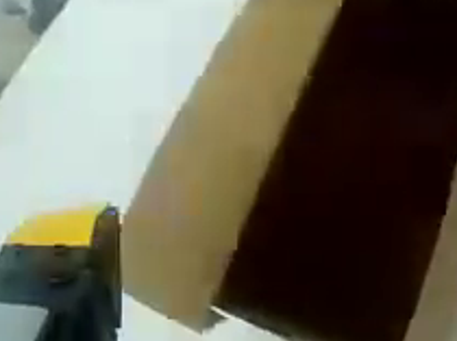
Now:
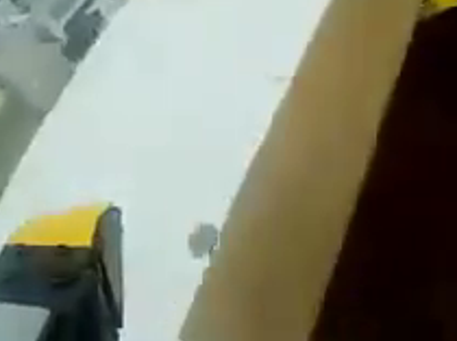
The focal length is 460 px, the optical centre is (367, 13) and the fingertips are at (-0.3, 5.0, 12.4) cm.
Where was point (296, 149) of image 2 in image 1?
[217, 111]
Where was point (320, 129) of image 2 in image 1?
[244, 92]
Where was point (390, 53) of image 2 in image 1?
[320, 20]
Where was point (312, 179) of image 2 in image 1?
[231, 140]
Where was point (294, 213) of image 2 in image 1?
[211, 170]
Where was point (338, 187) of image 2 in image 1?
[257, 146]
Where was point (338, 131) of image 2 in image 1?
[261, 95]
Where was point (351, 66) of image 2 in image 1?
[280, 33]
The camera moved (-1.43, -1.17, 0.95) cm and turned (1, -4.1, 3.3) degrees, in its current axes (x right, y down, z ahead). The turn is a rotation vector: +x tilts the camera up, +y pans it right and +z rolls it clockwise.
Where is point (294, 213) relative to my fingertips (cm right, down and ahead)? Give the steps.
Match in image 1: (211, 170)
Lens distortion: too large to triangulate
Estimated depth ~ 14.8 cm
Right of the camera ~ -2.5 cm
Down from the camera ~ 7.0 cm
Offset = (right, down, depth) - fingertips = (-2.5, 7.0, 14.8) - (-0.3, 5.0, 12.4) = (-2.2, 2.0, 2.4) cm
Between the fingers? no
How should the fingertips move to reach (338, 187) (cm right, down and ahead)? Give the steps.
Match in image 1: (257, 146)
Lens distortion: too large to triangulate
Estimated depth ~ 15.4 cm
Right of the camera ~ -1.0 cm
Down from the camera ~ 6.2 cm
Offset = (right, down, depth) - fingertips = (-1.0, 6.2, 15.4) - (-0.3, 5.0, 12.4) = (-0.7, 1.2, 3.0) cm
Between the fingers? no
